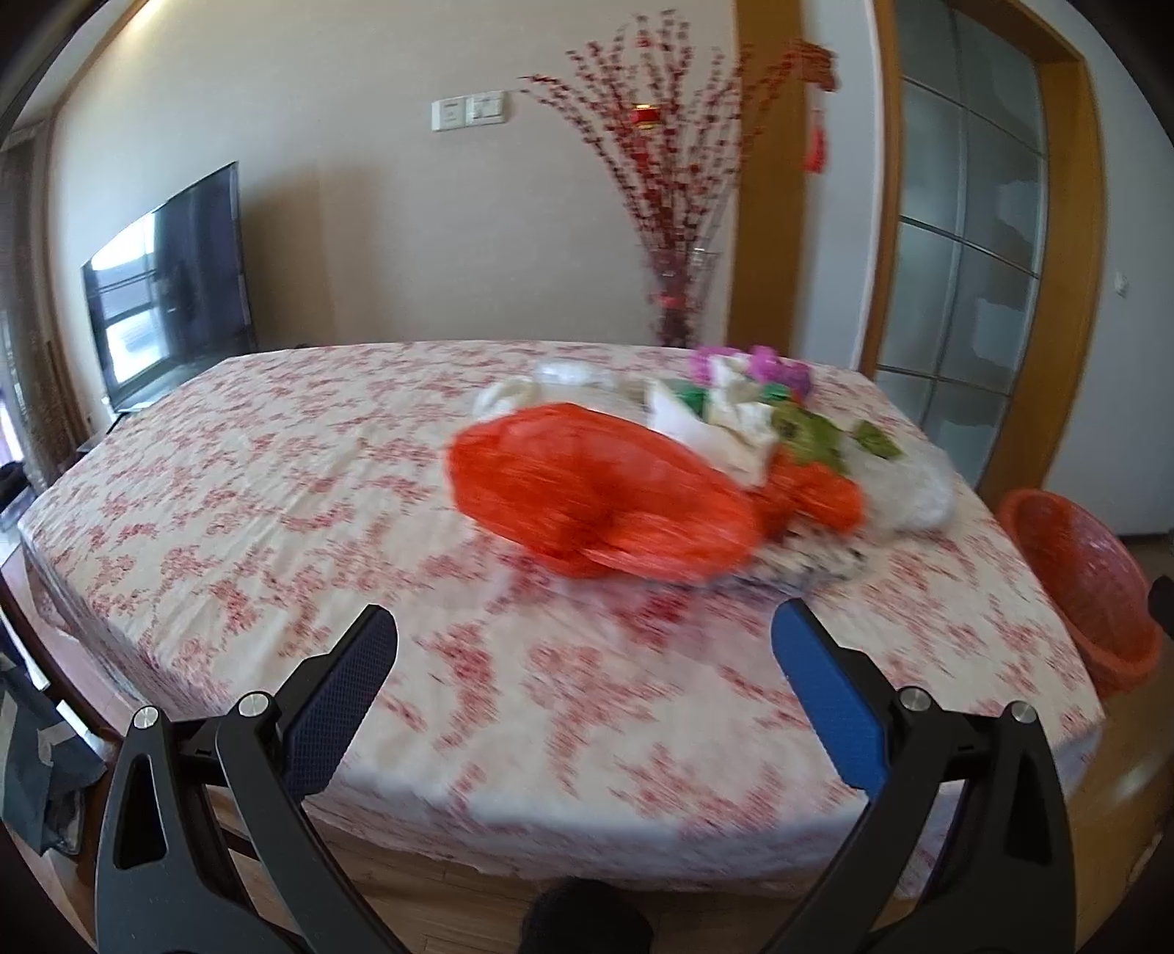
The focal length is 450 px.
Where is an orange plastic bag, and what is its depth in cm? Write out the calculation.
Location: (593, 492)
Opposite edges: (580, 576), (627, 421)
Apparent size = √((627 − 580)² + (576 − 421)²) = 162 px
Actual size ≈ 8.7 cm
Distance from the camera = focal length × actual size ÷ apparent size = 450 × 8.7 ÷ 162 = 24.2 cm
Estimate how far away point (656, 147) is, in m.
0.50
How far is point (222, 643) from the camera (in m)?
0.19
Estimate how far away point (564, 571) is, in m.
0.24
